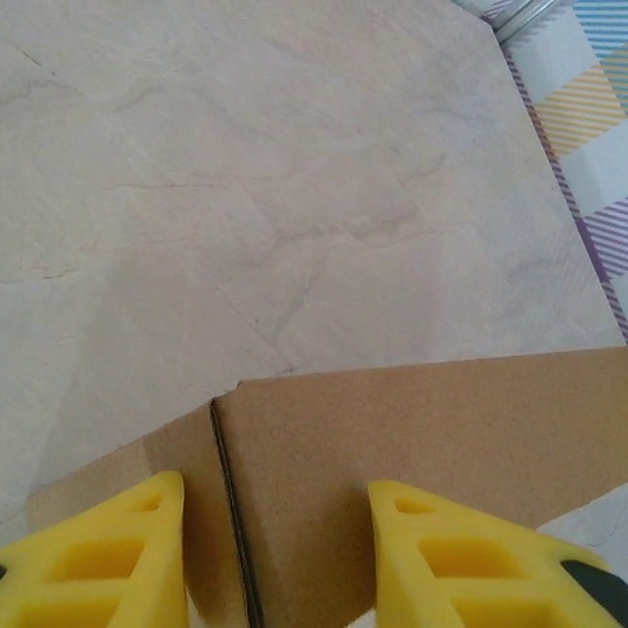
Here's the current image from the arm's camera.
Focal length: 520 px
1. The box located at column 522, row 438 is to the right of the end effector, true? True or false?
true
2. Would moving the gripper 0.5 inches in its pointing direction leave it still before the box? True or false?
true
